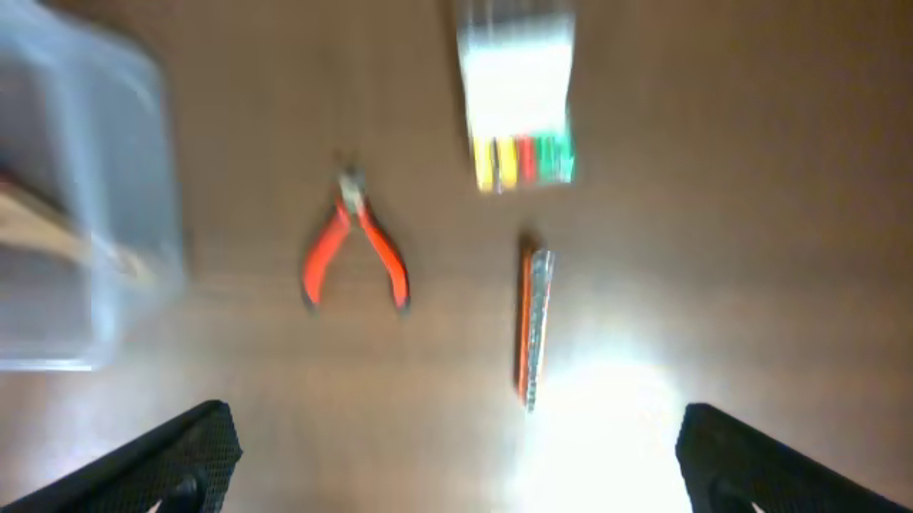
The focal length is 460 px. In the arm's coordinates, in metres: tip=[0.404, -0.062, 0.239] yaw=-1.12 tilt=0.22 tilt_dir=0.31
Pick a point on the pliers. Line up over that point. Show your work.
Pliers: pixel (353, 213)
Spot straight below the gripper: (444, 232)
Error right in the image: about -0.064 m
Error up in the image: about 0.015 m
Image right, in the arm's axes = (cos(yaw), sin(yaw)) = (cos(-1.12), sin(-1.12)) = (0.436, -0.900)
Image up, in the arm's axes = (-sin(yaw), cos(yaw)) = (0.900, 0.436)
Move = error right * image right + error up * image up = -0.064 * (0.436, -0.900) + 0.015 * (0.900, 0.436) = (-0.014, 0.064) m
New position = tip + move = (0.404, -0.062) + (-0.014, 0.064) = (0.390, 0.002) m
Distance to move = sqrt((-0.014)^2 + 0.064^2) = 0.066 m
Lined up to begin with (within 0.02 m)? 0.066 >= 0.02, so no
